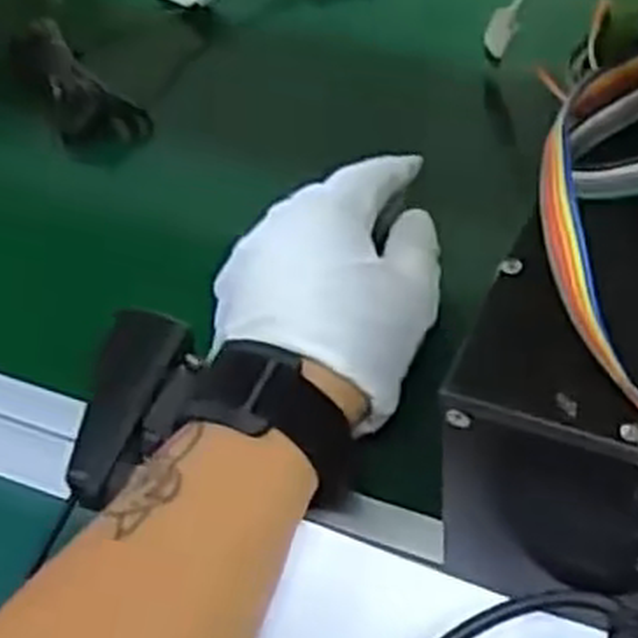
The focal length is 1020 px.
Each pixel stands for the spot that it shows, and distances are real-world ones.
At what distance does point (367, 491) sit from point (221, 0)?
0.323 metres

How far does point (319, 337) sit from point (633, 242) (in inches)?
4.23

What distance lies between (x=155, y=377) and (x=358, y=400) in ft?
0.236

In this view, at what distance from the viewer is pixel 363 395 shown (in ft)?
1.142

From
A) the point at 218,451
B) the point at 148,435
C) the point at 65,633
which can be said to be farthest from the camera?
the point at 148,435

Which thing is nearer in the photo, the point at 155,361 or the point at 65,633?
the point at 65,633

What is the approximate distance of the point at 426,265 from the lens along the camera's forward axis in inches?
15.31

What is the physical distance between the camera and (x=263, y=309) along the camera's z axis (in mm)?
361

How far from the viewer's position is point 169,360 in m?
0.365

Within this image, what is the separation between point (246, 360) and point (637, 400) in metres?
0.133

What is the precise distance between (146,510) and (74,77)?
0.274 m

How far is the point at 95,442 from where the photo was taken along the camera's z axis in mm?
353

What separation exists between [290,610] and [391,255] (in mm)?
137

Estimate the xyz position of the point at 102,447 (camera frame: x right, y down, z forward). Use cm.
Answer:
(-7.3, 4.4, 35.2)

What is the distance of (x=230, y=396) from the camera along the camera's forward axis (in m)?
0.338

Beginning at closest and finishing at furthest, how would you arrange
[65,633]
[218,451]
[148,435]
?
[65,633]
[218,451]
[148,435]

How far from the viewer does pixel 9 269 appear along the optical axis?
141.5 cm

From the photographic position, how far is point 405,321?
1.187ft

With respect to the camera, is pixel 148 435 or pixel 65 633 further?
pixel 148 435

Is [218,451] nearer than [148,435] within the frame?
Yes

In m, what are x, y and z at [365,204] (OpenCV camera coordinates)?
(0.017, -0.042, 0.377)

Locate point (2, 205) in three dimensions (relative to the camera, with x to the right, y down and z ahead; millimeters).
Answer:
(-408, -144, 1383)

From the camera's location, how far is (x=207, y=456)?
12.60 inches
